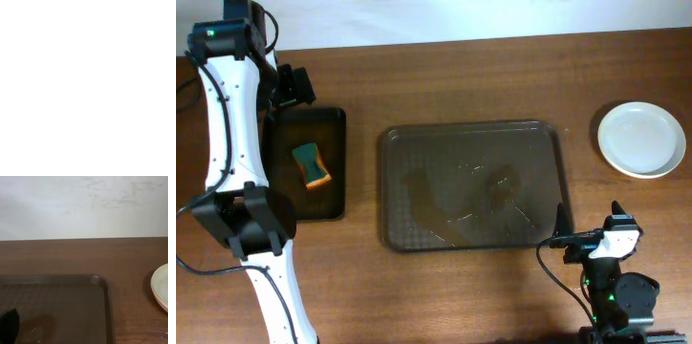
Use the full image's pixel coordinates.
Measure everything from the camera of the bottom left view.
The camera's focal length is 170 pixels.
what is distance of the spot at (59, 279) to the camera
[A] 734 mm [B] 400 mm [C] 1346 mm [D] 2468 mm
B
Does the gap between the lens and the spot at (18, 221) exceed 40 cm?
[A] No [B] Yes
B
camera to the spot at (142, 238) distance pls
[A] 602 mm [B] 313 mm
A
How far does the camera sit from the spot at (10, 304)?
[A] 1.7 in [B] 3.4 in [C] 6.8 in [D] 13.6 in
D
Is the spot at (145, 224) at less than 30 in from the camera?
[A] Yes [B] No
A
